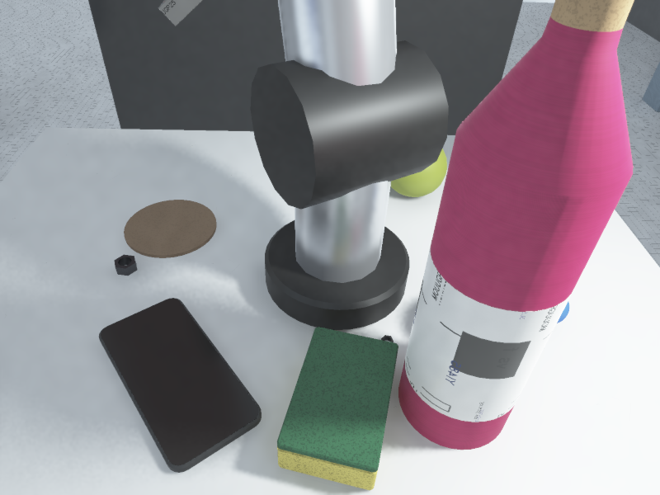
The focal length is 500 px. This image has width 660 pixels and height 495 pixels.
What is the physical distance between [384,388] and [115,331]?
0.783 feet

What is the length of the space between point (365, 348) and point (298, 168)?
153 millimetres

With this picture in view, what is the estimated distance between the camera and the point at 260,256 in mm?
533

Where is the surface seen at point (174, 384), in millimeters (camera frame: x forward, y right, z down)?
(402, -124, 110)

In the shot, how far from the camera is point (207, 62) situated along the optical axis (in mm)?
971

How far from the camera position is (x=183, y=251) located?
20.83 inches

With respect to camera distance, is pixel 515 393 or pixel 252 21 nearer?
pixel 515 393

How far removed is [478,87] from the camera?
102.5 cm

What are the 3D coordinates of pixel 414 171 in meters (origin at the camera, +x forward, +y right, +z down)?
(0.416, 0.070, -0.063)

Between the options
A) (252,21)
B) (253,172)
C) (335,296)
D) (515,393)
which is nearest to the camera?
(515,393)

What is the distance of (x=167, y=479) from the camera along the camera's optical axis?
35.4 centimetres

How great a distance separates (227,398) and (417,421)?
14.9cm

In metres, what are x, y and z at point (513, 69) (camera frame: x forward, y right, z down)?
(0.240, 0.088, -0.085)

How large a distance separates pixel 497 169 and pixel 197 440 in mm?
282

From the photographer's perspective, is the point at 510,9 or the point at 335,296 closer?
the point at 335,296

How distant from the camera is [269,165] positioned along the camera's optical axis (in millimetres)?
413

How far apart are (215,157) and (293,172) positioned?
0.337 meters

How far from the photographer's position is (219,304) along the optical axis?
0.480 m

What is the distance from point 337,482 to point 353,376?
74mm

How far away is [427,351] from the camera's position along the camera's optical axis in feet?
1.103

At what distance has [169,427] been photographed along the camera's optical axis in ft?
1.228

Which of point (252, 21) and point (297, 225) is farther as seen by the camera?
point (252, 21)

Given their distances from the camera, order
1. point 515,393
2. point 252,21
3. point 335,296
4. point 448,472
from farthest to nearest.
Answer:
1. point 252,21
2. point 335,296
3. point 448,472
4. point 515,393
